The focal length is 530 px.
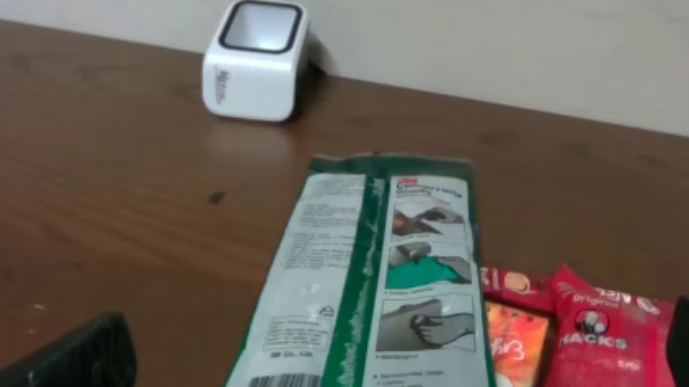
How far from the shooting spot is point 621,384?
0.25m

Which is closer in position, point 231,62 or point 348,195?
point 348,195

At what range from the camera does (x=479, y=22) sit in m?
0.56

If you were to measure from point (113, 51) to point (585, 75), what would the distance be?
1.817 ft

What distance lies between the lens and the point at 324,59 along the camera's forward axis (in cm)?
63.3

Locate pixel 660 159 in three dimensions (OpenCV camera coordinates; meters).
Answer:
(0.323, -0.034, 0.512)

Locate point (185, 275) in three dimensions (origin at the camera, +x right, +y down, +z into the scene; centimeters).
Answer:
(-9.9, 5.1, 34.8)

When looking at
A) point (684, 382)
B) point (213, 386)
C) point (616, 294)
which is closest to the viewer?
point (684, 382)

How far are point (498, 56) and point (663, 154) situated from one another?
0.20 metres

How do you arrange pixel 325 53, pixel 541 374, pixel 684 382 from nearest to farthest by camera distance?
pixel 684 382
pixel 541 374
pixel 325 53

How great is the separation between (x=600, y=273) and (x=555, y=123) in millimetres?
247

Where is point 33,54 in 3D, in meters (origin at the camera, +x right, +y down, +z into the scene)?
(-0.355, -0.160, 0.627)

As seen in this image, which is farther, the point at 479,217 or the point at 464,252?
the point at 479,217

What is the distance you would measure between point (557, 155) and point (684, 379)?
45.1cm

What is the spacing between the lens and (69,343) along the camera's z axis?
83mm

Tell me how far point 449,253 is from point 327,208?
104mm

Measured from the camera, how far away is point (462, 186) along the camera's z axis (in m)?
0.41

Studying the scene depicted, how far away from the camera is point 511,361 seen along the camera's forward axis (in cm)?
26.5

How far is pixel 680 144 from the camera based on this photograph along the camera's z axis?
538 millimetres

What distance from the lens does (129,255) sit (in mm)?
361

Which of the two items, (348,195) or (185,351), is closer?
(185,351)

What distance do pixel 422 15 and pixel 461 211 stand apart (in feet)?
0.95

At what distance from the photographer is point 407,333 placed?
0.915 feet
